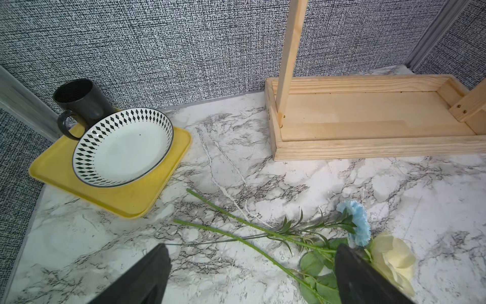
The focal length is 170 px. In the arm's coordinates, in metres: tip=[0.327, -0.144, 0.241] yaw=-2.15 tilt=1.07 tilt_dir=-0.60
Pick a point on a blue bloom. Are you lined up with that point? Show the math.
Blue bloom: at (362, 238)
Spot straight below the gripper: (244, 270)
Gap right in the image ≈ 0.199 m
Gap up in the image ≈ 0.042 m
Image right, in the arm's axes = (cos(yaw), sin(yaw)) = (cos(-2.15), sin(-2.15)) = (-0.547, -0.837)
Image up, in the arm's axes = (-sin(yaw), cos(yaw)) = (0.837, -0.547)
Move = gap right · image right + gap up · image up = 0.199 · (-0.547, -0.837) + 0.042 · (0.837, -0.547) = (-0.074, -0.190) m
New position = tip + move = (0.327, -0.144) + (-0.074, -0.190) = (0.253, -0.334) m
Length of the move = √((-0.074)² + (-0.190)²) = 0.204 m
Lined up (within 0.02 m)? 0.204 ≥ 0.02, so no
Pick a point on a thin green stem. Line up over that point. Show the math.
Thin green stem: at (178, 221)
Spot straight below the gripper: (244, 270)
Gap right in the image ≈ -0.124 m
Gap up in the image ≈ 0.073 m
Image right, in the arm's axes = (cos(yaw), sin(yaw)) = (cos(-2.15), sin(-2.15)) = (-0.547, -0.837)
Image up, in the arm's axes = (-sin(yaw), cos(yaw)) = (0.837, -0.547)
Move = gap right · image right + gap up · image up = -0.124 · (-0.547, -0.837) + 0.073 · (0.837, -0.547) = (0.129, 0.064) m
New position = tip + move = (0.327, -0.144) + (0.129, 0.064) = (0.456, -0.080) m
Length of the move = √(0.129² + 0.064²) = 0.144 m
Already lined up (within 0.02 m)? 0.144 ≥ 0.02, so no
